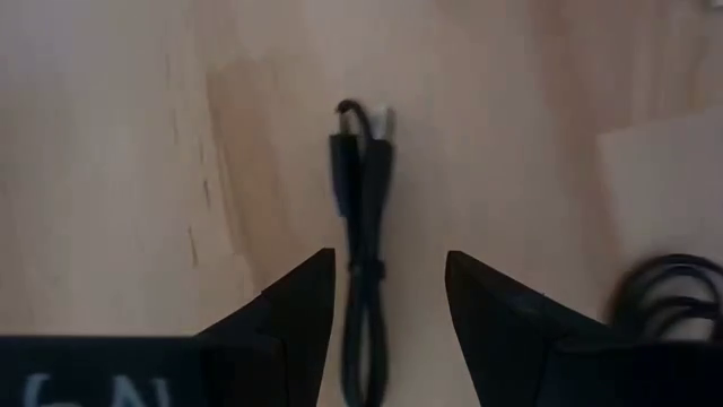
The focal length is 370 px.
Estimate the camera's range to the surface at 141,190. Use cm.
Depth: 14.5 centimeters.

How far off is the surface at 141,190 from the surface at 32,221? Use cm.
Roughly 4.9 centimeters.

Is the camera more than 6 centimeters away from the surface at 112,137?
yes

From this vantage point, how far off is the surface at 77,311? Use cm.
Depth: 14.7 centimeters.

